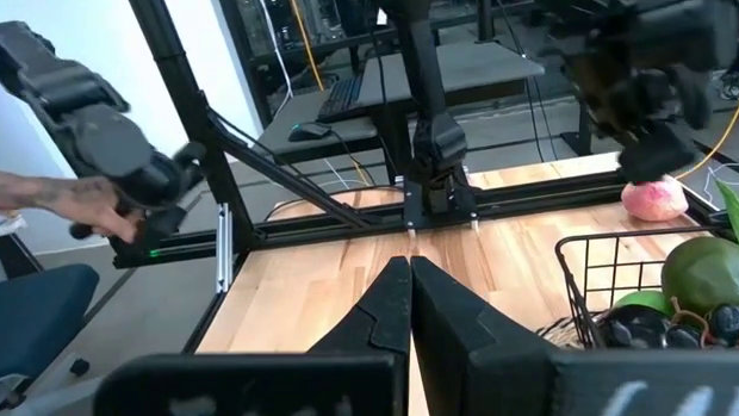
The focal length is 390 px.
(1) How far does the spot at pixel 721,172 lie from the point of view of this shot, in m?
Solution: 2.111 m
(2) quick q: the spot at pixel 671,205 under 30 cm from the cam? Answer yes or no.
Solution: no
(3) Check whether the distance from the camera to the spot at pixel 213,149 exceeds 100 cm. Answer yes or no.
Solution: no
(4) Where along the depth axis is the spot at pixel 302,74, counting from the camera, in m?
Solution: 3.532 m
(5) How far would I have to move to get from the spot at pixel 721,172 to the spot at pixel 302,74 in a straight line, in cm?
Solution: 313.2 cm
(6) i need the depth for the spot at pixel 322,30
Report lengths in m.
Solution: 3.372 m
